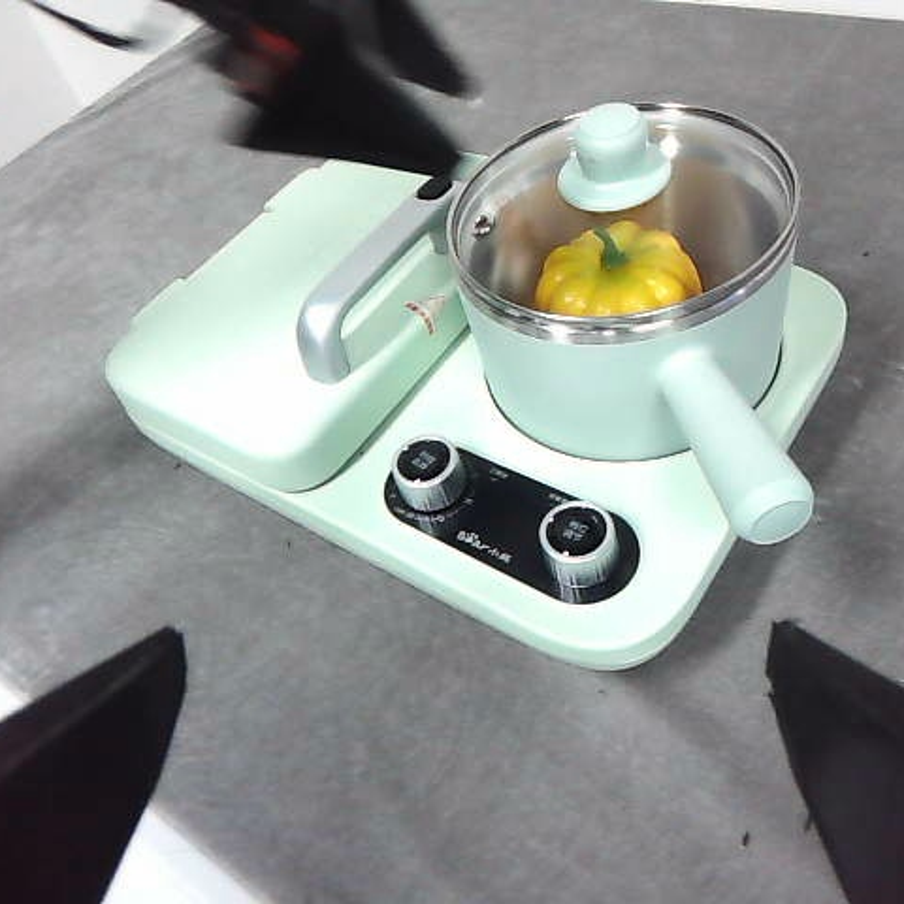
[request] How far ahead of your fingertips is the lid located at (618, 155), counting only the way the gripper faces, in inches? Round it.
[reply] I'd say 10 in.
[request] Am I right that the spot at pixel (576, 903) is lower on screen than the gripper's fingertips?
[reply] Yes.
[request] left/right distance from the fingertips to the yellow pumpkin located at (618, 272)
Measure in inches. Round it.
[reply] Estimate: 3 in to the right.
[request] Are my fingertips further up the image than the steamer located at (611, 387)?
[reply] No.
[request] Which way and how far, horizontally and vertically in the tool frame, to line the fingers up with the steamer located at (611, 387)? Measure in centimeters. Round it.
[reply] Go 6 cm to the right and 4 cm down.
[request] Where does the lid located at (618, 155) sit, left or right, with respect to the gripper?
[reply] Pretty sure it's right.
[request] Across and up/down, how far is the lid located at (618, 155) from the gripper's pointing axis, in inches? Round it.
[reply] In the gripper's own frame, pointing the fingers straight at the lid located at (618, 155) calls for a shift of 2 in to the right and 2 in up.
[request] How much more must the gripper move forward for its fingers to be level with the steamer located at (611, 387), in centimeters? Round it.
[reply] 25 cm from the fingertips.
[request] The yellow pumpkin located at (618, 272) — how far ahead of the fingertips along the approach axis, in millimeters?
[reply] 313 mm in the pointing direction.
